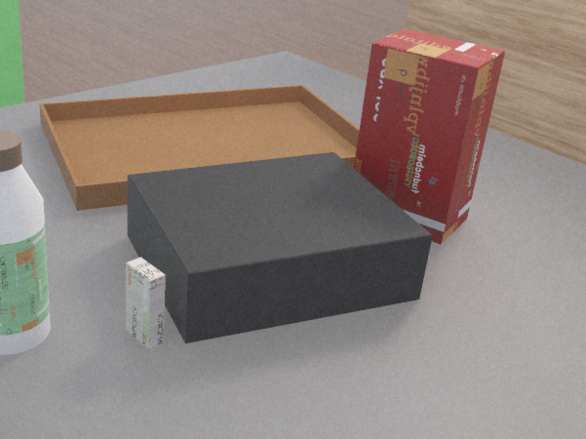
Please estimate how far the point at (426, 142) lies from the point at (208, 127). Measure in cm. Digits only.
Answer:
27.3
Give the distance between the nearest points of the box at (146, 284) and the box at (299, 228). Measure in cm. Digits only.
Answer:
1.3
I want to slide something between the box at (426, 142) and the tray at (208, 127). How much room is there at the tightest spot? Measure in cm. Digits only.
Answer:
2.5
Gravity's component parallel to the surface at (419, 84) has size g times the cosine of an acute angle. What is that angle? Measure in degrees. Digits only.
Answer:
0
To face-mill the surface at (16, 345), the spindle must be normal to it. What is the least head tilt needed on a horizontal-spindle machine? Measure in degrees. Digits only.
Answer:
0
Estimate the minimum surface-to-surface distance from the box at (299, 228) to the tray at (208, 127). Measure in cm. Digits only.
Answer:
4.9
